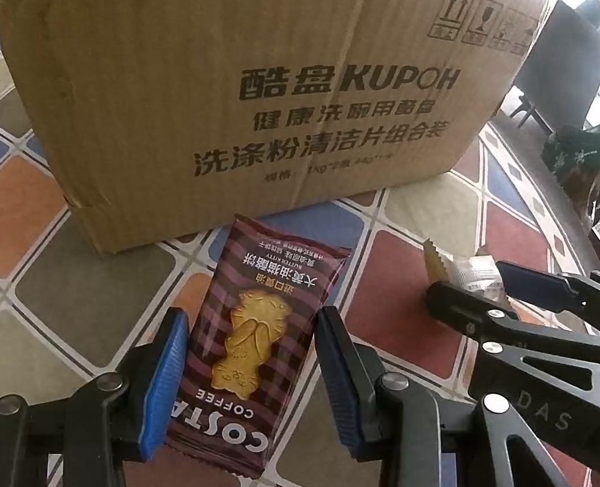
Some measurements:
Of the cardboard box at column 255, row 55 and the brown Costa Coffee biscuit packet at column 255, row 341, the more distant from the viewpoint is the brown Costa Coffee biscuit packet.
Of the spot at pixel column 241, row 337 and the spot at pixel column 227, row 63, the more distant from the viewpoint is the spot at pixel column 241, row 337.
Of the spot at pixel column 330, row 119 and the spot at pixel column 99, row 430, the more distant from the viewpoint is the spot at pixel column 330, row 119.
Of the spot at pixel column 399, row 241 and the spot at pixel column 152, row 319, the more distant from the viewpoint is the spot at pixel column 399, row 241.
